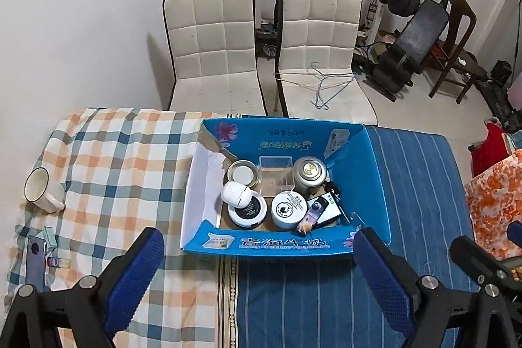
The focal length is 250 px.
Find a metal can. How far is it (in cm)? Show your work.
Location: (311, 172)
Opposite edges: (298, 159), (317, 187)
Apparent size = sqrt((317 - 298)^2 + (187 - 159)^2) = 34 px
Actual size: about 6.7 cm
Depth = focal length * actual size / apparent size = 250 * 6.7 / 34 = 49.3 cm
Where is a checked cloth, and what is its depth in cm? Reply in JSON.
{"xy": [120, 163], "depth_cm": 53.7}
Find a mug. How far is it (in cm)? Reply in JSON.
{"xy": [43, 190], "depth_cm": 42.2}
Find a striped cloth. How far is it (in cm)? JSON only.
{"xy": [313, 329], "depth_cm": 37.1}
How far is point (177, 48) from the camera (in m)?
1.026
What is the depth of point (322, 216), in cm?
45.1
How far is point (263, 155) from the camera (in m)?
0.527
